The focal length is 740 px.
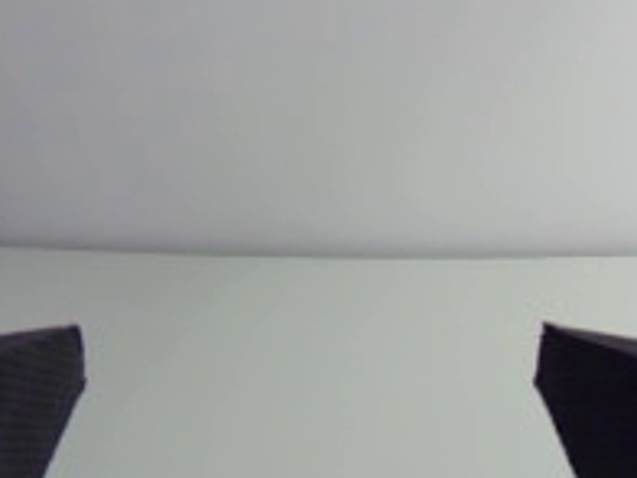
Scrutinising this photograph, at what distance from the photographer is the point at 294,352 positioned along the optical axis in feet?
1.90

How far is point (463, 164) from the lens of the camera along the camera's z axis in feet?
2.56

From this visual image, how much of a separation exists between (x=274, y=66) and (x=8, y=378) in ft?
2.27

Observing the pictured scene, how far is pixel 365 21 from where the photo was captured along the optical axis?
734mm

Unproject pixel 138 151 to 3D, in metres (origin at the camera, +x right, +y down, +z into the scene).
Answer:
(-0.195, -0.093, 0.779)

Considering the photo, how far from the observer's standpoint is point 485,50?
74.1 cm

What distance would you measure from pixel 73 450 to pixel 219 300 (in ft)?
0.88

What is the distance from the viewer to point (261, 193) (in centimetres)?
79.2

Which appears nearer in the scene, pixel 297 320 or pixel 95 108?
pixel 297 320

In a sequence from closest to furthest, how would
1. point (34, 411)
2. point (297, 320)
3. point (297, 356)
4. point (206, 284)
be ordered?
point (34, 411) → point (297, 356) → point (297, 320) → point (206, 284)

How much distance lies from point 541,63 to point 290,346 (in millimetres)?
404

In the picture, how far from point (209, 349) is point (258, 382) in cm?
6.8

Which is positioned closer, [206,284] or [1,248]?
[206,284]

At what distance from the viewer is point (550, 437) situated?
449 millimetres

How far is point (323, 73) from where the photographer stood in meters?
0.75

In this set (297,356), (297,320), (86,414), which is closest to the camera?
(86,414)

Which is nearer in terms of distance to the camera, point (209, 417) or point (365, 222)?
point (209, 417)

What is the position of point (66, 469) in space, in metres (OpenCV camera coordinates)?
(-0.148, 0.140, 0.408)

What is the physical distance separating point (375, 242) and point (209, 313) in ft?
0.76

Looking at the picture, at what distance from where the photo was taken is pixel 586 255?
2.655 ft

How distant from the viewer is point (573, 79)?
29.49 inches

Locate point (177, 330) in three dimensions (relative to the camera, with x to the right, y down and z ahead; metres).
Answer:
(-0.119, 0.078, 0.614)

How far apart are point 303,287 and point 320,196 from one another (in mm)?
118
